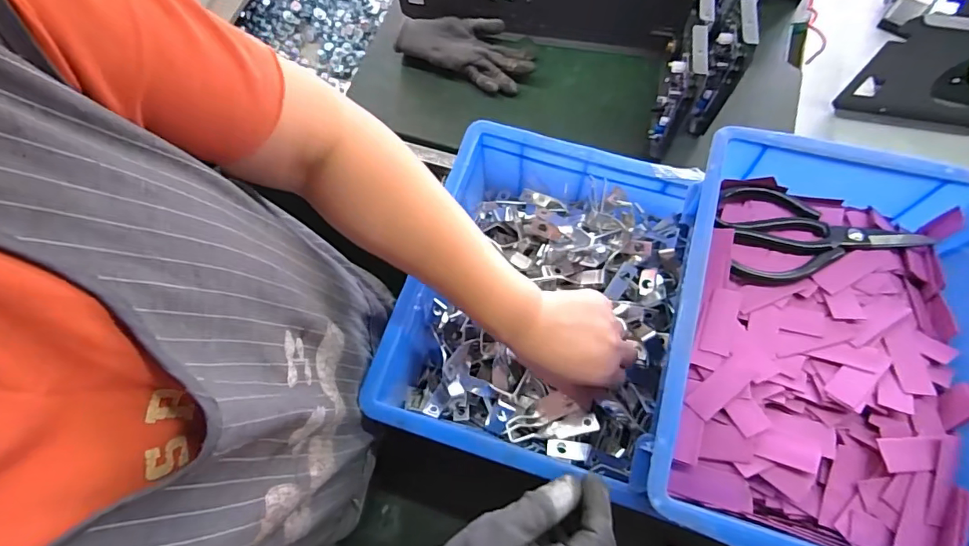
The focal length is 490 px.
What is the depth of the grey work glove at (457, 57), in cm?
67.7
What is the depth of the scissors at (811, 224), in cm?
39.6
